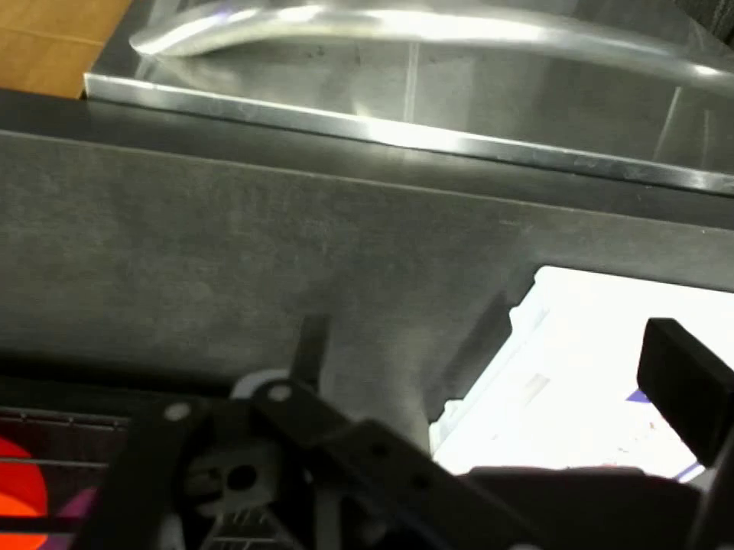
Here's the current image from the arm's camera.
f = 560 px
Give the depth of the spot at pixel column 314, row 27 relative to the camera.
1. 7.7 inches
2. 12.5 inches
2
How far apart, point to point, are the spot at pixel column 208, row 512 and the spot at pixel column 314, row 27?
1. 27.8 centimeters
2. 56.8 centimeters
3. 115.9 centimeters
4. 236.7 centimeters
1
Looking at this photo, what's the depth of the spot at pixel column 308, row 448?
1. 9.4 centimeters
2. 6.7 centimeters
1
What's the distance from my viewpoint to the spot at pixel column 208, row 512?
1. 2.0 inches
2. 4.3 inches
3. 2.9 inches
2
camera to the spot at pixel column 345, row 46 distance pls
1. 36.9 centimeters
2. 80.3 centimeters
1
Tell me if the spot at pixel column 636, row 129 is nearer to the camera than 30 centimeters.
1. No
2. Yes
1
